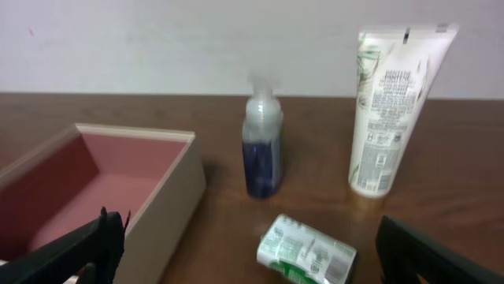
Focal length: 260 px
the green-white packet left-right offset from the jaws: Right by 4.6 centimeters.
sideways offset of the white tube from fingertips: Right by 13.4 centimeters.
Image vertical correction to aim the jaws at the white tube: Up.
